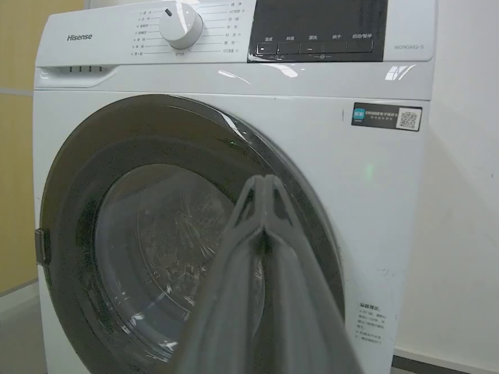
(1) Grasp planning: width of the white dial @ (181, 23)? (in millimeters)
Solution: About 56 millimeters
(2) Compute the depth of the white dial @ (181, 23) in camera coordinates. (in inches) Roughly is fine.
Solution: About 14 inches
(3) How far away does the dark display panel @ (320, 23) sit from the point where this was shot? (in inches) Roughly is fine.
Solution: About 12 inches
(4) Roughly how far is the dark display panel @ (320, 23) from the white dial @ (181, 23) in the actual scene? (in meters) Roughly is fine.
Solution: About 0.17 meters
